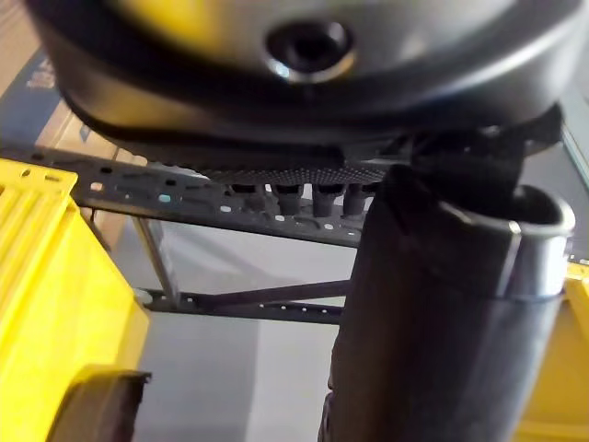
**Question:** Where along the depth axis is the spot at pixel (17, 276), counting from the camera in m? Just the number.
**Answer:** 0.195

**Question:** how far is it the spot at pixel (266, 87) to the spot at pixel (50, 203)
Use m. Just the number.
**Answer:** 0.272

**Question:** distance camera the spot at pixel (50, 304)
Use m. Just the number.
**Answer:** 0.226

**Question:** For the spot at pixel (17, 400) and the spot at pixel (197, 191), whose distance to the camera is larger?
**Answer:** spot at pixel (197, 191)

**Question:** Say which is more distant from the camera: the spot at pixel (525, 78) or the spot at pixel (50, 203).
**Answer:** spot at pixel (50, 203)

**Question:** Work out how far the spot at pixel (266, 87) is from the camera's viewpoint. Use m. Just the number.
**Answer:** 0.043

**Question:** Please compute the straight-line distance between the spot at pixel (17, 400) and the spot at pixel (50, 304). Use m. Just the number.
**Answer:** 0.071

**Question:** distance from the spot at pixel (197, 191) to the spot at pixel (525, 78) in m? Just the number.
**Answer:** 0.291

